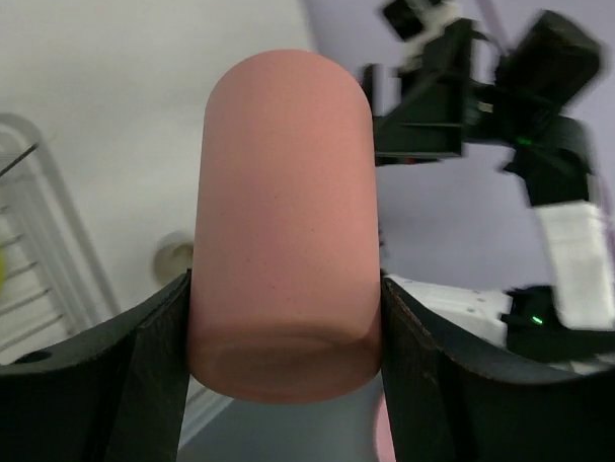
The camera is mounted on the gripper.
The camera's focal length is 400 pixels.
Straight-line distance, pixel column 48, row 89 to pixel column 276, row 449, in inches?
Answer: 24.1
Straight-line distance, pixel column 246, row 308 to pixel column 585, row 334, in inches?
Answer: 19.3
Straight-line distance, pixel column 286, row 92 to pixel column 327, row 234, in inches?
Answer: 2.0
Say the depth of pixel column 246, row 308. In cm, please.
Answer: 10.0
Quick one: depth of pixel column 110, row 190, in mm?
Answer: 491
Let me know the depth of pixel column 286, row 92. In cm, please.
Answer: 12.7
